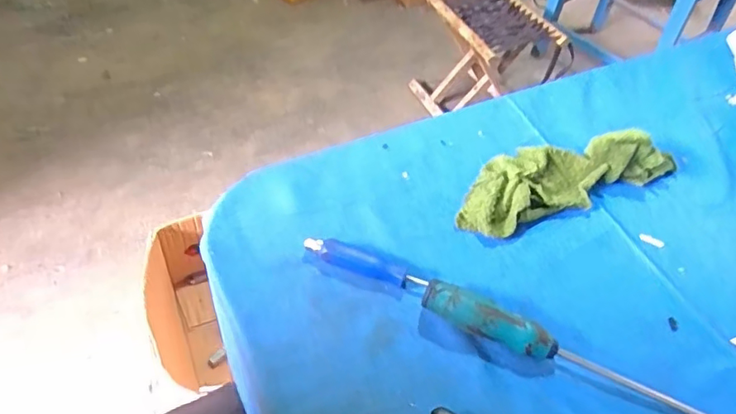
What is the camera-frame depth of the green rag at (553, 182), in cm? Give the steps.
Edge pixels: (455, 225), (660, 150)
Physical size across the view ≈ 21.9 cm
Size in pixels = √((660 - 455)² + (225 - 150)²) = 218 px
Focal length ≈ 550 px
Distance = focal length × physical size / size in pixels = 550 × 21.9 / 218 = 55.3 cm
